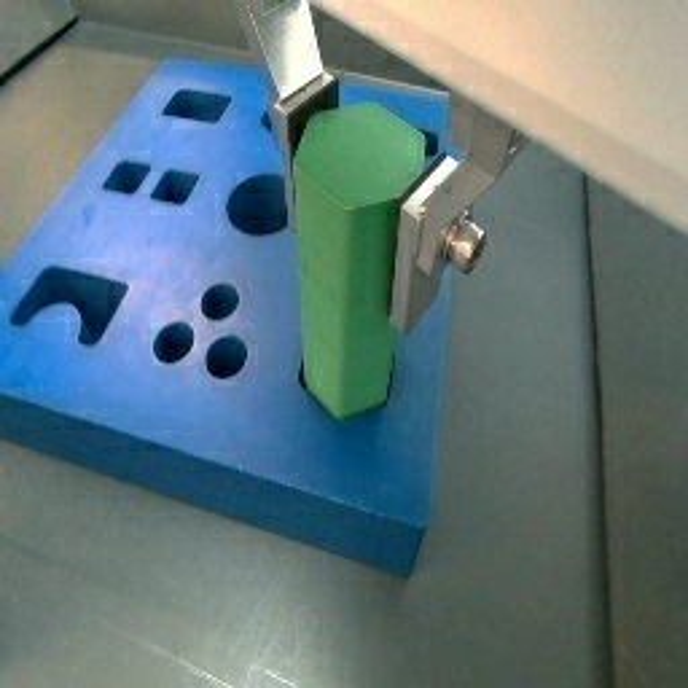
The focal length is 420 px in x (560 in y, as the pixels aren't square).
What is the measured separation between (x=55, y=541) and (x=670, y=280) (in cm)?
33.9

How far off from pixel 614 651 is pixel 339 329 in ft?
0.535

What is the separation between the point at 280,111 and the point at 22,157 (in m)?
0.337

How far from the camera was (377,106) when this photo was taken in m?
0.132

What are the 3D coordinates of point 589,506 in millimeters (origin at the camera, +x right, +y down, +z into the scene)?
(129, 62, 212)

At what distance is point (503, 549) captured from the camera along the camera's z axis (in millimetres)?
201

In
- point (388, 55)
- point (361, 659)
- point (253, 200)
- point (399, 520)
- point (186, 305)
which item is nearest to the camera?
point (399, 520)

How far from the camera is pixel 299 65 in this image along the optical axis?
0.127m

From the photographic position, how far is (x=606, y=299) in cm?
26.3

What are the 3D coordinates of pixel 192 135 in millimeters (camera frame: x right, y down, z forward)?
(-95, -103, 276)

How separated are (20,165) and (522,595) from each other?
0.428m

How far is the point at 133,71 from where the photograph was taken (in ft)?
1.360

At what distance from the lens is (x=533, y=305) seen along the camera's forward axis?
0.898 ft

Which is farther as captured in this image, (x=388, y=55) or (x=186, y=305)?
(x=388, y=55)

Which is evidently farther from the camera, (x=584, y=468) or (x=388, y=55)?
(x=388, y=55)

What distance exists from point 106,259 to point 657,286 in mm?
306

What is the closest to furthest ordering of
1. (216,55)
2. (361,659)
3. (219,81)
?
(361,659)
(219,81)
(216,55)

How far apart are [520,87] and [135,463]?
19.1 cm

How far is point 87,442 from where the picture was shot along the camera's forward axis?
0.637ft

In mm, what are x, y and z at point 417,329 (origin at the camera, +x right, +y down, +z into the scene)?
(39, -5, 203)

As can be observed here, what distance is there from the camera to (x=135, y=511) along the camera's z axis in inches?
8.24

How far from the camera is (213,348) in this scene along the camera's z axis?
19.8cm

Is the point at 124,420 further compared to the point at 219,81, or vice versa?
the point at 219,81
